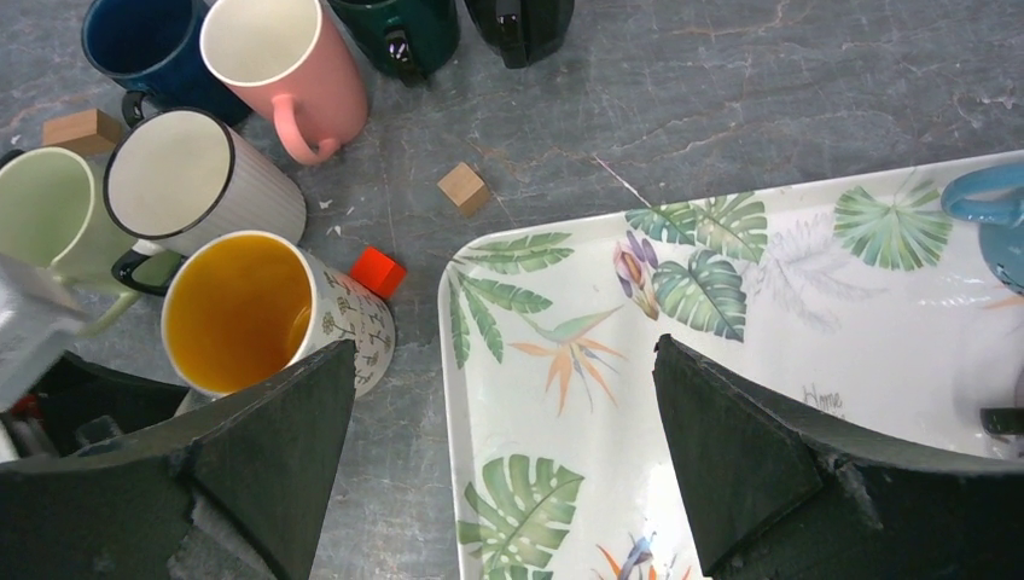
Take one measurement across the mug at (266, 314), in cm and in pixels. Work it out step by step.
Physical span ≈ 13.3 cm
Endpoints: (162, 314), (391, 314)
Span in pixels = 391 − 162 = 229 px
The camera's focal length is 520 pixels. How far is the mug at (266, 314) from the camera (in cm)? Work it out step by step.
Depth = focal length × physical span ÷ span in pixels = 520 × 13.3 ÷ 229 = 30.2 cm
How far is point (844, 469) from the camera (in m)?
0.07
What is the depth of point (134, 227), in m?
0.32
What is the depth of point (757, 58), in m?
0.38
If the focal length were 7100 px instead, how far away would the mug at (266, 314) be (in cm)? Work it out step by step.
Depth = focal length × physical span ÷ span in pixels = 7100 × 13.3 ÷ 229 = 412.4 cm
